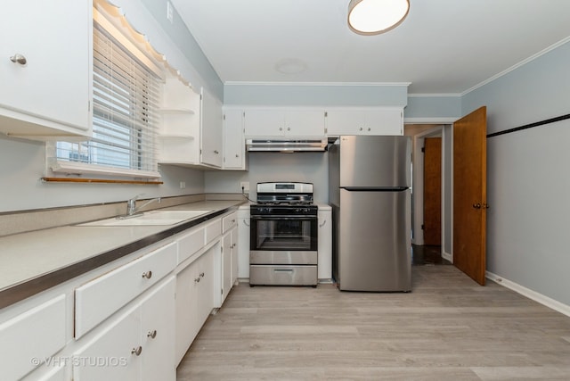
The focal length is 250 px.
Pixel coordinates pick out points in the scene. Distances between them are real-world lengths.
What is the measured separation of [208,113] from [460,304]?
3037 mm

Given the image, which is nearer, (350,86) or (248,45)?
(248,45)

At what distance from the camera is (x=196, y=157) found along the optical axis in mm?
2279

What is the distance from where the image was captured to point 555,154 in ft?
7.52

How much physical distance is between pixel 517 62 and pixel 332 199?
240cm

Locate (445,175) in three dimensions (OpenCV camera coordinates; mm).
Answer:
(2453, -231, 3838)

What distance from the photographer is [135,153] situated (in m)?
1.95

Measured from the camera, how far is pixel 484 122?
2736 mm

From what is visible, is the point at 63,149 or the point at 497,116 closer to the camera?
the point at 63,149

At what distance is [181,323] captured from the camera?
1.48 metres

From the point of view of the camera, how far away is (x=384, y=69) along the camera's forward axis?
273 centimetres

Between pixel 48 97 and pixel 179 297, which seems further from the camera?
pixel 179 297

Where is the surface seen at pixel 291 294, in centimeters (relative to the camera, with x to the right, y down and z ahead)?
(7, 108, 263)

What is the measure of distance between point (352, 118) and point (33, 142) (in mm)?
2845

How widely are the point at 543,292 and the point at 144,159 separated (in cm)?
382

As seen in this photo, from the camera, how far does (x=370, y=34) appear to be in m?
1.65

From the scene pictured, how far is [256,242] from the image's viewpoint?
2787 millimetres

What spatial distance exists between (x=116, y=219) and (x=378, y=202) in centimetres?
232

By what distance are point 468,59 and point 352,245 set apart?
2.25 meters

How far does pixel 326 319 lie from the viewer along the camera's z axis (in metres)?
2.12

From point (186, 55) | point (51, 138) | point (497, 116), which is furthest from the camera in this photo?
point (497, 116)

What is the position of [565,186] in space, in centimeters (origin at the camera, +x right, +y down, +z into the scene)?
(247, -4, 221)

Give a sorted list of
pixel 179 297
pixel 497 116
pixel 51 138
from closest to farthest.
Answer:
pixel 51 138
pixel 179 297
pixel 497 116
